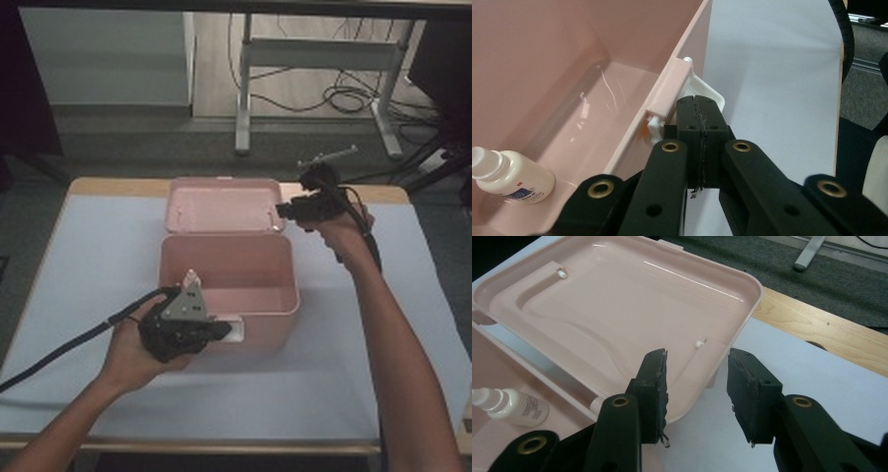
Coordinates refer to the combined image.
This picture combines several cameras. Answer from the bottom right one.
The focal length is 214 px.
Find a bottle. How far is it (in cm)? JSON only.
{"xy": [511, 406], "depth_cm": 20.2}
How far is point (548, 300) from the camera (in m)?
0.202
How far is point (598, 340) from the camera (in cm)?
17.4
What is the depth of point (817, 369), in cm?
25.0
